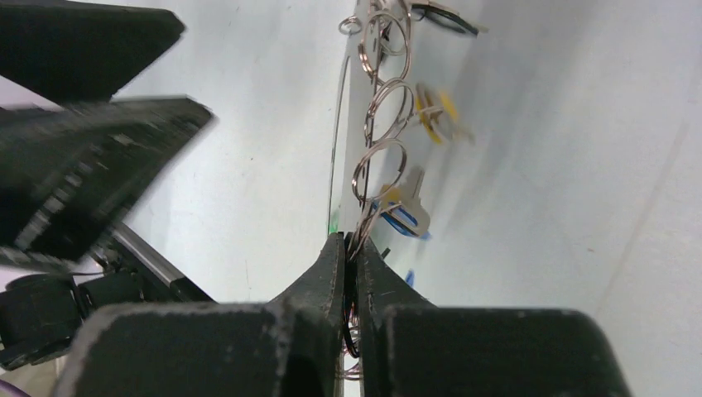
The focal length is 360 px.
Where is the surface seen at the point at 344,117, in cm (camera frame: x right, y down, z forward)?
(-0.7, -5.9, 25.5)

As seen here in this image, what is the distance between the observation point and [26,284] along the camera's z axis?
36.1 centimetres

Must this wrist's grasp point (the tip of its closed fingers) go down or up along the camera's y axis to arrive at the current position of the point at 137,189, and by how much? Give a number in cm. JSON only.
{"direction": "up", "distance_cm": 2.1}

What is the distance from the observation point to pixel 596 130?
17.5 cm

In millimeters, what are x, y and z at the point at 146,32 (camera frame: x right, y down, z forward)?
(-101, -81, 171)

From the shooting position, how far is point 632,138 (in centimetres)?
16.7

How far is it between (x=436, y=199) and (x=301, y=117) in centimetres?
12.3

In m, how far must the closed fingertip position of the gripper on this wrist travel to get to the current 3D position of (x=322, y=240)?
0.140

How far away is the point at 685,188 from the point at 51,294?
52.0 centimetres

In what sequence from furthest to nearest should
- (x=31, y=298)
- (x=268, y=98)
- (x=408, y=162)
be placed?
(x=31, y=298) > (x=268, y=98) > (x=408, y=162)

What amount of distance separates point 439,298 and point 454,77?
0.463ft

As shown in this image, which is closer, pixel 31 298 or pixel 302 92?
pixel 302 92

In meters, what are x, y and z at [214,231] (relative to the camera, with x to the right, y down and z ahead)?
(-0.143, 0.033, 0.367)

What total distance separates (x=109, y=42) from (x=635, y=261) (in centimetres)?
27.6

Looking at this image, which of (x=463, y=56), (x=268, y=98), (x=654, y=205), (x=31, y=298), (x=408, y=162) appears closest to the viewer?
(x=654, y=205)

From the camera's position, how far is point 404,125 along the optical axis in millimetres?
229

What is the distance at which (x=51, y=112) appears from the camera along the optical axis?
0.366ft

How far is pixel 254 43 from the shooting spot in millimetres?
292

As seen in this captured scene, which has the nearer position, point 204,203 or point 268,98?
point 268,98

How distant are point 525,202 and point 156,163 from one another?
0.183 metres

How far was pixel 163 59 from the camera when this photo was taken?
14.46 inches

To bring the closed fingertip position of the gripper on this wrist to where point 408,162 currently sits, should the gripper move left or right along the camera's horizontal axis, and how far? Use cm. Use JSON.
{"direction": "right", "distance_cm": 3.6}

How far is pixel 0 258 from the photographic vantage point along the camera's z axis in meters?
0.116

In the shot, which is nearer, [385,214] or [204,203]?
[385,214]

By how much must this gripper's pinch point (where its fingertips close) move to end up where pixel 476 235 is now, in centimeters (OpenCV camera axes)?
(7.5, 0.4, 6.7)

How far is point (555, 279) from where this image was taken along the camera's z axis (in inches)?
7.72

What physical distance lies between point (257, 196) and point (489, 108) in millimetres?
208
